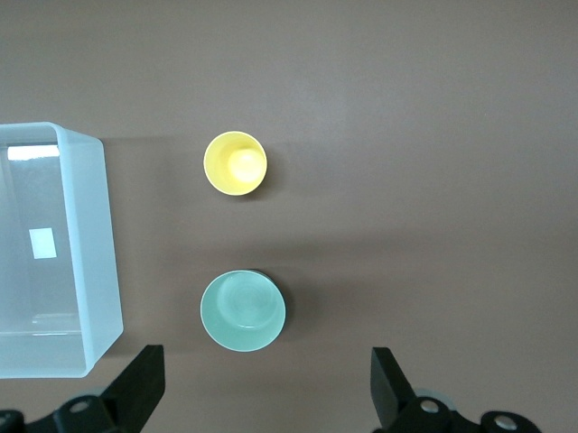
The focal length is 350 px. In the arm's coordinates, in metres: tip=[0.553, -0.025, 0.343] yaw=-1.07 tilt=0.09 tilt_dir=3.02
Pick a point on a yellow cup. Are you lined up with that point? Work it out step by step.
Yellow cup: at (236, 158)
Spot straight below the gripper: (298, 223)
Error right in the image ≈ -0.086 m
Error up in the image ≈ 0.095 m
Image right, in the arm's axes = (cos(yaw), sin(yaw)) = (cos(-1.07), sin(-1.07)) = (0.480, -0.877)
Image up, in the arm's axes = (-sin(yaw), cos(yaw)) = (0.877, 0.480)
Move = error right × image right + error up × image up = -0.086 × (0.480, -0.877) + 0.095 × (0.877, 0.480) = (0.042, 0.121) m
New position = tip + move = (0.553, -0.025) + (0.042, 0.121) = (0.595, 0.096) m
Length of the move = √(0.042² + 0.121²) = 0.128 m
Lined up (within 0.02 m)? 0.128 ≥ 0.02, so no
